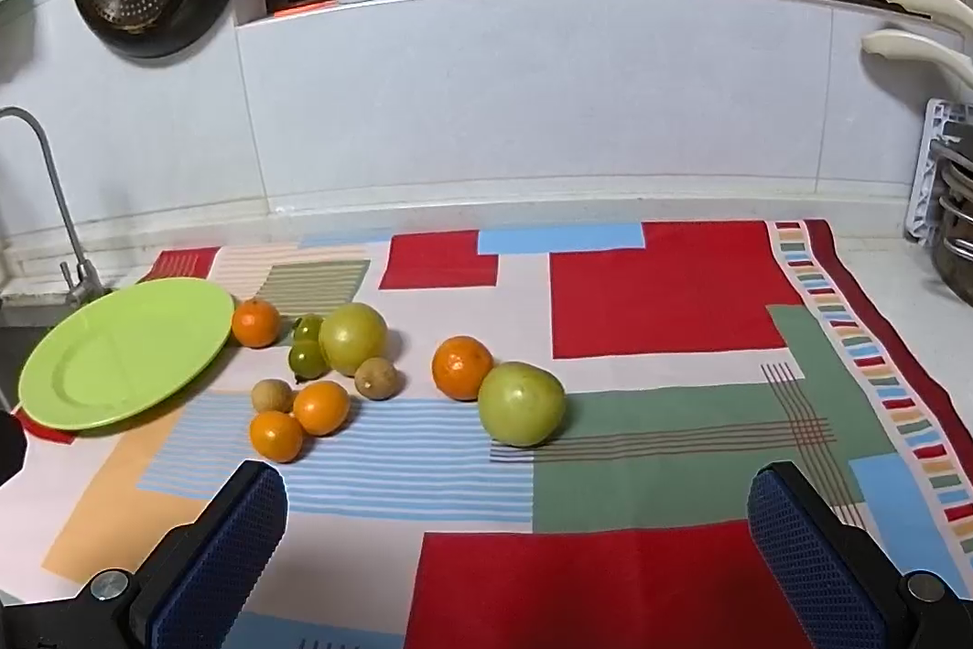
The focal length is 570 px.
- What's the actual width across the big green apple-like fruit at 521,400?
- 4.9 cm
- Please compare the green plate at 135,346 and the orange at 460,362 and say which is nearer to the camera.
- the orange
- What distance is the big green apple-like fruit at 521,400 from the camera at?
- 30.5 cm
